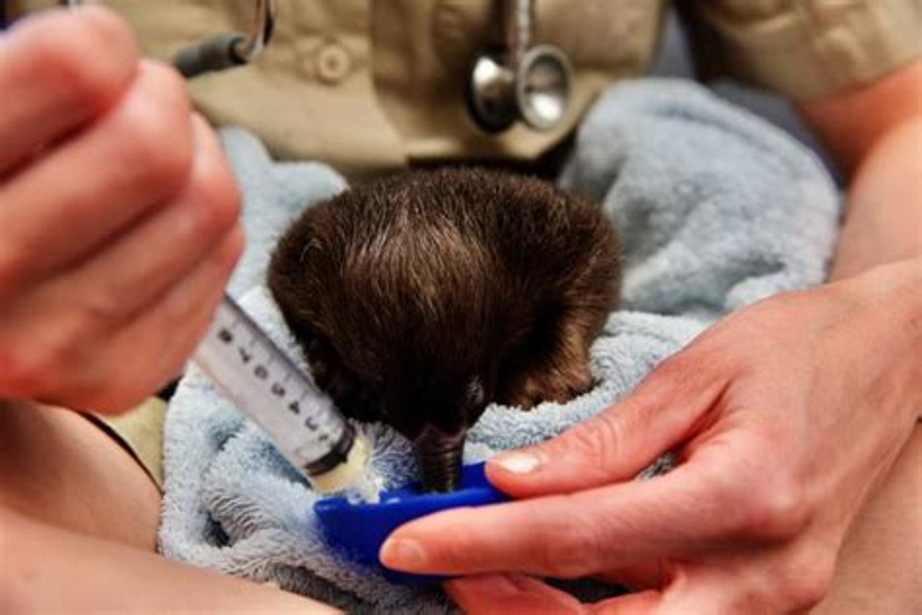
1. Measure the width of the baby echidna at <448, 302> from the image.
10.1 cm
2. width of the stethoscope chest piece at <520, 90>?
3.8 cm
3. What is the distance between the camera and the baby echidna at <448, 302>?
55.3 cm
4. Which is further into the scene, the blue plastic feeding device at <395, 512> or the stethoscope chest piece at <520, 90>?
The stethoscope chest piece
